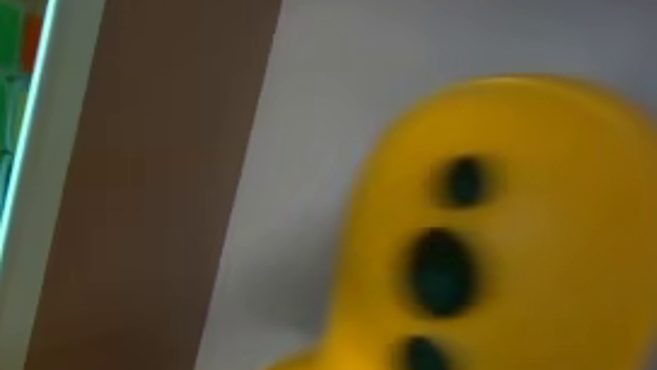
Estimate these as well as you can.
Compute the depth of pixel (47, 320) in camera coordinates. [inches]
~5.4 in.
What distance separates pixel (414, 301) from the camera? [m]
~0.137 m.
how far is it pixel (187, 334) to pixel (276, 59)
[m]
~0.076 m.
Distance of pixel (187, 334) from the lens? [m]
~0.199 m.
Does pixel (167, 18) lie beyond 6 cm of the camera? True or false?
True.
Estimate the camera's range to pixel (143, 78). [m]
~0.154 m.
